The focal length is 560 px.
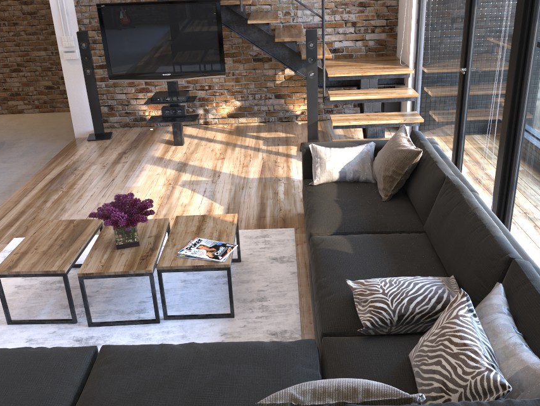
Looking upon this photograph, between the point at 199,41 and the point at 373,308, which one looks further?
the point at 199,41

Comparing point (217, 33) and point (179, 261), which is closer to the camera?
point (179, 261)

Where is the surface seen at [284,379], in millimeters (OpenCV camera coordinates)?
(56, 678, 2167)

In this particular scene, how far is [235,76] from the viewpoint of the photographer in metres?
6.68

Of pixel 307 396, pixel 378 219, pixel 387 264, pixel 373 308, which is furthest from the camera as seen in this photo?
pixel 378 219

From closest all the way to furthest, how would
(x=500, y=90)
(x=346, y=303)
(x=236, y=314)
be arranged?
(x=346, y=303), (x=236, y=314), (x=500, y=90)

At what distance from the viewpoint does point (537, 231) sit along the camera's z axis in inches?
127

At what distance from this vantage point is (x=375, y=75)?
5.84 meters

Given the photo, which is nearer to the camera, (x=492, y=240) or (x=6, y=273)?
(x=492, y=240)

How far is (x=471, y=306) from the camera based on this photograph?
80.8 inches

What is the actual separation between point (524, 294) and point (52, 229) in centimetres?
273

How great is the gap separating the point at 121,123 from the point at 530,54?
4.99 metres

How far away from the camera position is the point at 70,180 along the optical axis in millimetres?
5343

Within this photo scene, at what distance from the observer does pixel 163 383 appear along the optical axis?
2.17 metres

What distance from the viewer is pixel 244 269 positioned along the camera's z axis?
366 cm

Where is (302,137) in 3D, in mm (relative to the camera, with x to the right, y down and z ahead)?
(361, -724, 6260)

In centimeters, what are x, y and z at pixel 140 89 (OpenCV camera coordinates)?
(-156, -136, 675)

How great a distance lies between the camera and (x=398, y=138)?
3795mm

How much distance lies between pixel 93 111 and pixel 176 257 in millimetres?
3887

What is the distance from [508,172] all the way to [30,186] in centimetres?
434

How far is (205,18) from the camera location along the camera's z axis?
216 inches

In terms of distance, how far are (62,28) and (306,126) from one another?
3.03 m

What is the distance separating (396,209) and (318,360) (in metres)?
1.50
